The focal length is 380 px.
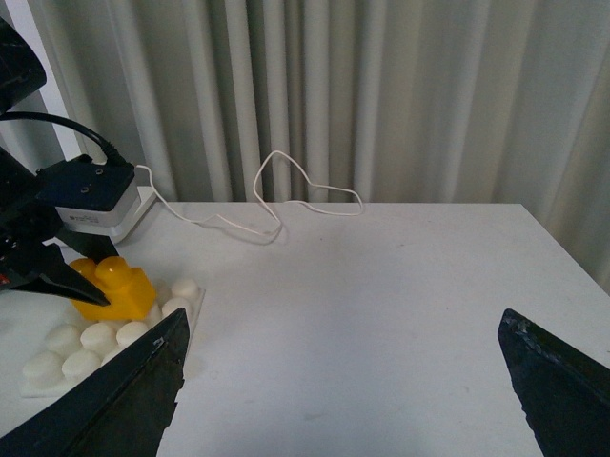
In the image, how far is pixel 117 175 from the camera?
26.9cm

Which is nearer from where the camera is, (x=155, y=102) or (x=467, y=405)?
(x=467, y=405)

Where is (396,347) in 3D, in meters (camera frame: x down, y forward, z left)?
(0.106, 0.353, -0.085)

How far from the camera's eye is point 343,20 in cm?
51.8

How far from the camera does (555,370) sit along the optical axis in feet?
0.260

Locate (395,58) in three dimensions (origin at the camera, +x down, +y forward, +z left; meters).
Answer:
(-0.250, 0.539, -0.128)

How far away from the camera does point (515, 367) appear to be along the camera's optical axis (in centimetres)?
9.2

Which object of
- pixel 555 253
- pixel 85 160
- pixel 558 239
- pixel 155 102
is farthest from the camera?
pixel 558 239

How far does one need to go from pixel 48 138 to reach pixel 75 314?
16.76 inches

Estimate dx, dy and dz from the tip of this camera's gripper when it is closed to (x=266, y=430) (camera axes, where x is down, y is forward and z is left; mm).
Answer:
(127, 185, 37)

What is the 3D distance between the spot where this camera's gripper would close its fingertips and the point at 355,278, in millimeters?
346

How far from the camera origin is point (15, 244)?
24.1 centimetres

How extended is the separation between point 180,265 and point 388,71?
39.4cm

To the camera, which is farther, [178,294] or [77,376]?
[178,294]

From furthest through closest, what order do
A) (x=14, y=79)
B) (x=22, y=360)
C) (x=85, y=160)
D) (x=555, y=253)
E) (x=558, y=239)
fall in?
(x=558, y=239) → (x=555, y=253) → (x=22, y=360) → (x=85, y=160) → (x=14, y=79)

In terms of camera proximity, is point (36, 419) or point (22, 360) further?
point (22, 360)

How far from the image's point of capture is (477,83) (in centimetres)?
53.7

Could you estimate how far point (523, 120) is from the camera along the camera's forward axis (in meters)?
0.586

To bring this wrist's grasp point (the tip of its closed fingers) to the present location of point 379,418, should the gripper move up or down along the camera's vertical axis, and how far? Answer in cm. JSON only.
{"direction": "down", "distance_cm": 12.2}

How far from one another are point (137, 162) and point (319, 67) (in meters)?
0.346

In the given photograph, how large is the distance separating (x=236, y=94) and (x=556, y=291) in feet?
1.567

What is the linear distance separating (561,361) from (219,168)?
58.2cm

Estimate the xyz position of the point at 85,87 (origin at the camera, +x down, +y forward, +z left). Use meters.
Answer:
(-0.223, 0.574, 0.336)

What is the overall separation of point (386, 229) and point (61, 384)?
40.8 cm

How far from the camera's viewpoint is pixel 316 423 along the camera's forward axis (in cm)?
29.0

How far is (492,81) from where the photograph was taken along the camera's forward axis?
0.556 meters

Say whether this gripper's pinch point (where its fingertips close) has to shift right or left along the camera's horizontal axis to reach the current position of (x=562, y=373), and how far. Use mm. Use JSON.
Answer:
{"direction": "right", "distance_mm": 45}
